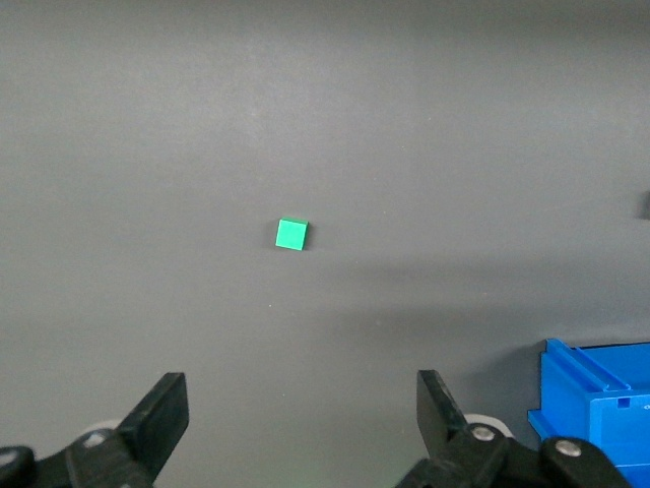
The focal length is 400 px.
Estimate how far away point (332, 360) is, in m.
0.587
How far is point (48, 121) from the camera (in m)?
0.526
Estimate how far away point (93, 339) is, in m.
0.588
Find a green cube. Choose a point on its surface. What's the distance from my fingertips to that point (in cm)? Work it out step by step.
Where the fingertips would meet: at (303, 397), depth ≈ 16.4 cm
Green cube: at (291, 229), depth ≈ 52.7 cm
Ahead = object depth - fingertip depth = 52.7 - 16.4 = 36.3 cm
Right of the fingertips ≈ -3.8 cm
Down from the fingertips ≈ -8.8 cm
Distance = √(ahead² + right² + down²) = √(36.3² + (-3.8)² + (-8.8)²) = 37.5 cm
